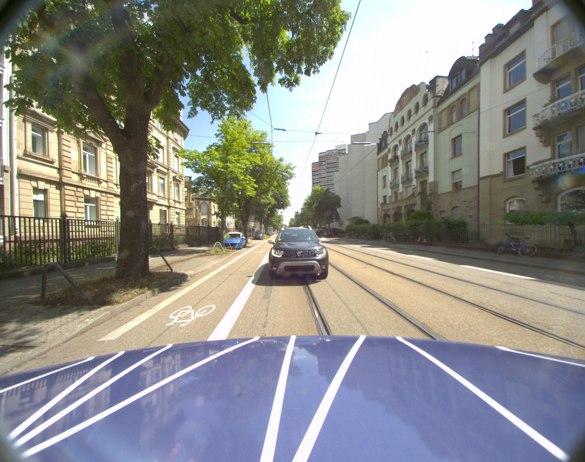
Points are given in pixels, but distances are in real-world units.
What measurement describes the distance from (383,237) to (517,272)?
1917 centimetres

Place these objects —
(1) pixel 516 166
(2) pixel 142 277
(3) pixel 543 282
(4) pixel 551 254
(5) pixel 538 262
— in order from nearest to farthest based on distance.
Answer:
(2) pixel 142 277
(3) pixel 543 282
(5) pixel 538 262
(4) pixel 551 254
(1) pixel 516 166

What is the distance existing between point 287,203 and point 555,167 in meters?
39.6

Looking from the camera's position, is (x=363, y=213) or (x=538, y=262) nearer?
(x=538, y=262)

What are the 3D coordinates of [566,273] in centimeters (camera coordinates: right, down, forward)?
(927, 137, 698)

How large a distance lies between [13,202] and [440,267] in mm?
21401

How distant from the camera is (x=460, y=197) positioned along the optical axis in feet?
67.1

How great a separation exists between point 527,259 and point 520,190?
947cm

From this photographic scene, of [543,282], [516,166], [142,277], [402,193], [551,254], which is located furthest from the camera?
[402,193]

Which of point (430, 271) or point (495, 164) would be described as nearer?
point (430, 271)

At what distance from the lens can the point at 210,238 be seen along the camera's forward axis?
23460mm

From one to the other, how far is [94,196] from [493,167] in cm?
3179

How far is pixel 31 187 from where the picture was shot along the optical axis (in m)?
11.7

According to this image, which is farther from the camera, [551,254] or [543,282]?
[551,254]

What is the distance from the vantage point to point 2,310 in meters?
4.27

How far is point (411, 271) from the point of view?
7.89 meters

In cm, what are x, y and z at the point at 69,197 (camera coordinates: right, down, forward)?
(-1492, -239, 1366)

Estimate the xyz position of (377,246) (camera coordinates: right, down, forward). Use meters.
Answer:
(7.90, 1.24, 19.42)

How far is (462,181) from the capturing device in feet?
66.0

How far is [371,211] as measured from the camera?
4424 centimetres

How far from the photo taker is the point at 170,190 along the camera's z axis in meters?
26.0

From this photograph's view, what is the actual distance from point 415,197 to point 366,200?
20.5 meters

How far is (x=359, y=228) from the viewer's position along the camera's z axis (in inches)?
1228
